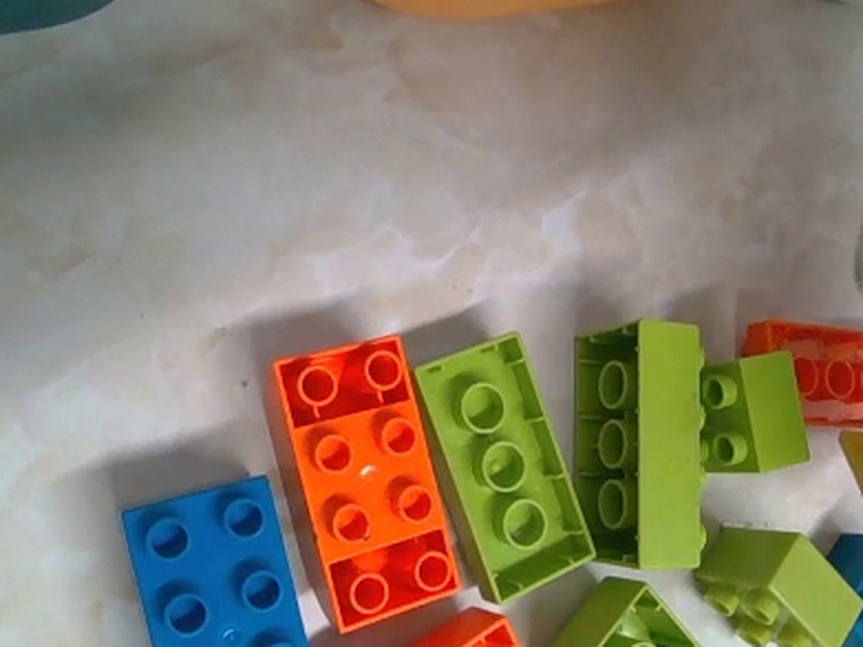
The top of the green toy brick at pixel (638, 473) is 0.031 m above the table.
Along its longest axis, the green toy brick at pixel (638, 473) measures 0.062 m.
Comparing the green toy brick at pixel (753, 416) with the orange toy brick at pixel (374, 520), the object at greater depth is the green toy brick.
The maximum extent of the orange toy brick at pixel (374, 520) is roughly 0.063 m.
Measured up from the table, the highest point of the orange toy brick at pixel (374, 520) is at 0.024 m.
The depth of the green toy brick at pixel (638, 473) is 0.218 m.
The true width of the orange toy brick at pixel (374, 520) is 0.032 m.
